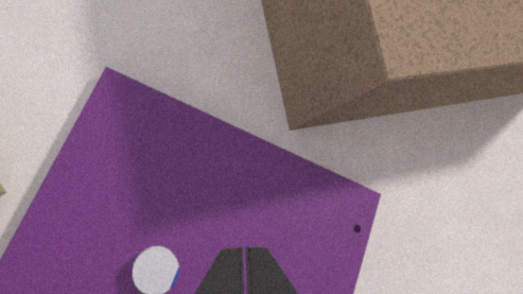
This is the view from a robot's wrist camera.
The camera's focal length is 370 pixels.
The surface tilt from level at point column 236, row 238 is 0°.
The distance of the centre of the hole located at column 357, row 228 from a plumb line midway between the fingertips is 8 centimeters.
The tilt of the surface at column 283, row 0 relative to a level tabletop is 90°.
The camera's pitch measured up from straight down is 20°.
